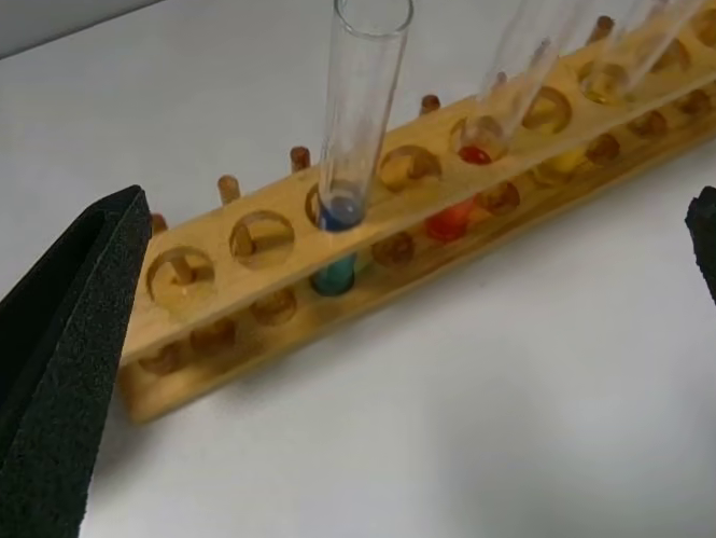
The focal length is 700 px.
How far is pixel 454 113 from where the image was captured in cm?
26.3

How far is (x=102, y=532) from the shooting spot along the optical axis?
0.287m

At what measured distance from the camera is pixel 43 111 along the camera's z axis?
0.361 meters

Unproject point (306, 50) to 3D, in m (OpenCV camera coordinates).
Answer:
(-0.029, -0.122, 0.380)

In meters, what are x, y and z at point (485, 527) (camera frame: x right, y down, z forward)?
(0.052, 0.106, 0.291)

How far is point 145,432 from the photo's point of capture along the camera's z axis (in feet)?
0.990

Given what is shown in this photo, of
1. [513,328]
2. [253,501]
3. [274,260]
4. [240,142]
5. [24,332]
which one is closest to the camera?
[24,332]

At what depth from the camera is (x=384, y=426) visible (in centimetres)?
30.6

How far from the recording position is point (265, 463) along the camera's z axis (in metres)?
0.298

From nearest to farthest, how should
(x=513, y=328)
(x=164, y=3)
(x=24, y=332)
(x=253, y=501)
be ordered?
(x=24, y=332) < (x=253, y=501) < (x=513, y=328) < (x=164, y=3)

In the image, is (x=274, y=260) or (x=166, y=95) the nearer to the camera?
(x=274, y=260)

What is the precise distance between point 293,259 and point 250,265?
0.015 m

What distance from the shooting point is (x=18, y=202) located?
0.341 metres

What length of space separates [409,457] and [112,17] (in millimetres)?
288

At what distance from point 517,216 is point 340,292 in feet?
0.305

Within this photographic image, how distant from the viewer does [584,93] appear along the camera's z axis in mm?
274

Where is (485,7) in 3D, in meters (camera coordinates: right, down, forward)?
(0.074, -0.152, 0.394)

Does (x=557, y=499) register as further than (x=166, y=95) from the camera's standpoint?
No

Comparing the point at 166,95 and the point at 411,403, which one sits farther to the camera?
the point at 166,95

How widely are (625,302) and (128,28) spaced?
30.0cm

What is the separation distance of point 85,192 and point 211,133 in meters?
0.069

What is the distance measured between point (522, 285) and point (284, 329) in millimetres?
115

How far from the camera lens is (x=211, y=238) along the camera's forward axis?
239 millimetres
